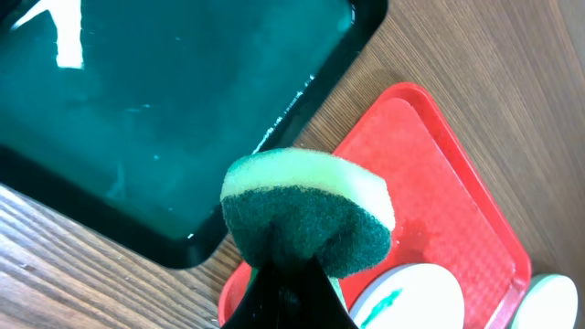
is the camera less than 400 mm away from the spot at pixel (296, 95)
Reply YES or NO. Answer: YES
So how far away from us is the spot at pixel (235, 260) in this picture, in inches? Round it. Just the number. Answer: 10
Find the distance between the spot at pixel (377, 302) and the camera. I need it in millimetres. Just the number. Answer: 326
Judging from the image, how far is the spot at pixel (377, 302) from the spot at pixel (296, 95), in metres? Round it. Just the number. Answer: 0.24
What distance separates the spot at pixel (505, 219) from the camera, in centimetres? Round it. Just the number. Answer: 40
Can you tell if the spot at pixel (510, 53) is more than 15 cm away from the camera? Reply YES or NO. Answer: YES
